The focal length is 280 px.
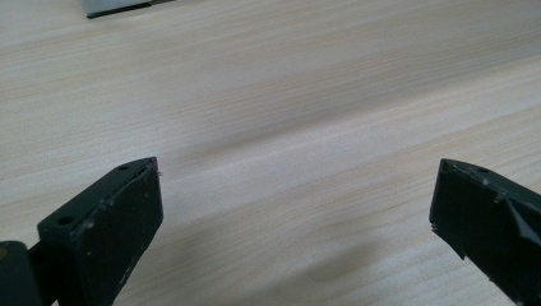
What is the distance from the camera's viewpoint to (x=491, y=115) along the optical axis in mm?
148

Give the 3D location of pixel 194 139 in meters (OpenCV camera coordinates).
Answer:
(-0.036, -0.006, 0.130)

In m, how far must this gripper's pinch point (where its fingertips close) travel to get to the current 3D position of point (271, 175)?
0.01

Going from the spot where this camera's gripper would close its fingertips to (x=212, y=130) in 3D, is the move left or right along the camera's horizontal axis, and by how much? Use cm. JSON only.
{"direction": "left", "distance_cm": 3.7}

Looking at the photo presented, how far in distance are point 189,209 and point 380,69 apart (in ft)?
0.41

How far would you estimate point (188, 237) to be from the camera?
11.2 centimetres

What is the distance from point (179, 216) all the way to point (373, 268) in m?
0.08

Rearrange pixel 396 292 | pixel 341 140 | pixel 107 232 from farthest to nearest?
1. pixel 341 140
2. pixel 396 292
3. pixel 107 232

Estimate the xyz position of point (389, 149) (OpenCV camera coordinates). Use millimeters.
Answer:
(58, -2, 135)

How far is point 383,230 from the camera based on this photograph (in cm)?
11.9

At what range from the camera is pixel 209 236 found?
0.11m

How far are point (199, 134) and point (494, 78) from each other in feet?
0.56

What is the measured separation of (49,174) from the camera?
118 millimetres

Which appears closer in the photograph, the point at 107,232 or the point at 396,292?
the point at 107,232

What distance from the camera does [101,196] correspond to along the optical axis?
2.61 inches

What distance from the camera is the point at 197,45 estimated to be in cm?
15.3

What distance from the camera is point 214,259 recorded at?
11.0cm

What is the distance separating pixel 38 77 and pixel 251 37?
111 mm

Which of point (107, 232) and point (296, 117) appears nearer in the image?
point (107, 232)

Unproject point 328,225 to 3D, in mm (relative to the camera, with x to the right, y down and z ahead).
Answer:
(25, 31, 118)

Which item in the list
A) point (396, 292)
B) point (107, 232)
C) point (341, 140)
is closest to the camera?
point (107, 232)

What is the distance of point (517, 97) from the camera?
0.15 metres

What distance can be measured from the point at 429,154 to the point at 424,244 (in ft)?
0.14

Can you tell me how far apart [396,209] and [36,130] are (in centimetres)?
16.7

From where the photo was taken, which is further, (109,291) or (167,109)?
(167,109)

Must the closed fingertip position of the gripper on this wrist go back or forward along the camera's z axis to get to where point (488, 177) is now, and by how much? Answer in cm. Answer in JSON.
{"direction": "back", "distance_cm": 4.6}

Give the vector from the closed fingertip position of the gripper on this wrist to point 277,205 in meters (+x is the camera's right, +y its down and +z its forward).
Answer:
(-0.007, 0.015, 0.006)
